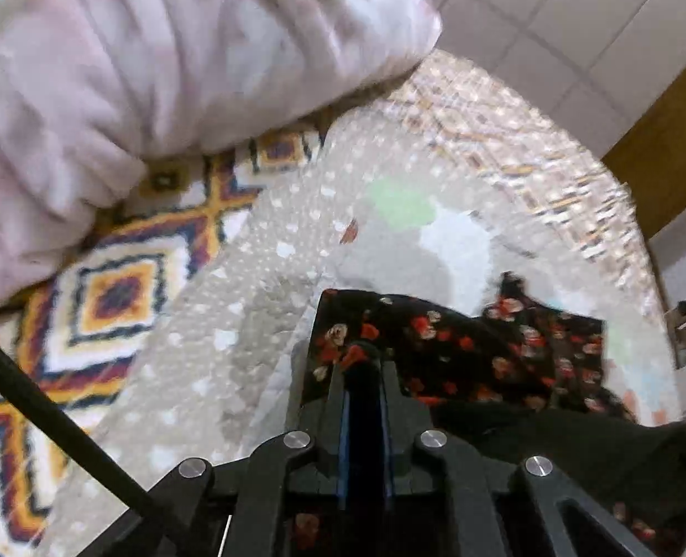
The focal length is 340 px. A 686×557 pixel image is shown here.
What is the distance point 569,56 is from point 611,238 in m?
1.36

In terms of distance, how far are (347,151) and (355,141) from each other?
0.03m

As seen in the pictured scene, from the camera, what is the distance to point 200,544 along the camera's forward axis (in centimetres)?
5.1

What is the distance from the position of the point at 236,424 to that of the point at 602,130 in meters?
2.23

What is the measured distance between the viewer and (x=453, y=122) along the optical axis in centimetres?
61.7

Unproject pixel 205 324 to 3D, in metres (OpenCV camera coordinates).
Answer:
(-0.101, 0.033, 0.233)

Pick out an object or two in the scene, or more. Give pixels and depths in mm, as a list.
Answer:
- patterned rug (119,290): 224 mm
- black garment (478,356): 270 mm
- pink pillow (119,52): 136 mm
- pale quilt (257,273): 271 mm

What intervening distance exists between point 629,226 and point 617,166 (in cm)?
188.3

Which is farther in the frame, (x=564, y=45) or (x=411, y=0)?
(x=564, y=45)

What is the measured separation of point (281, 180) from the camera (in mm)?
338

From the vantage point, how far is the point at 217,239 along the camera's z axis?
11.12 inches

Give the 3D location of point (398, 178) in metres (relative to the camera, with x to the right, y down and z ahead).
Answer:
(0.069, -0.126, 0.413)

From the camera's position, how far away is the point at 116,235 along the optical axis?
9.69 inches

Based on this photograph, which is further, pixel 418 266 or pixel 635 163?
pixel 635 163

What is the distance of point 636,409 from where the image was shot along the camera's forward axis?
355 mm

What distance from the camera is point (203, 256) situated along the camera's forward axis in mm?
269

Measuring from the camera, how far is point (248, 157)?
354mm

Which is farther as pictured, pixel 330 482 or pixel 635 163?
pixel 635 163
